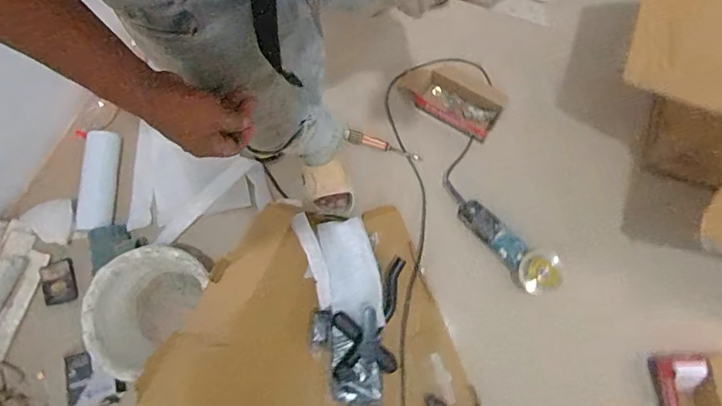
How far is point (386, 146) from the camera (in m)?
1.172
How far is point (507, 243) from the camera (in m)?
1.048
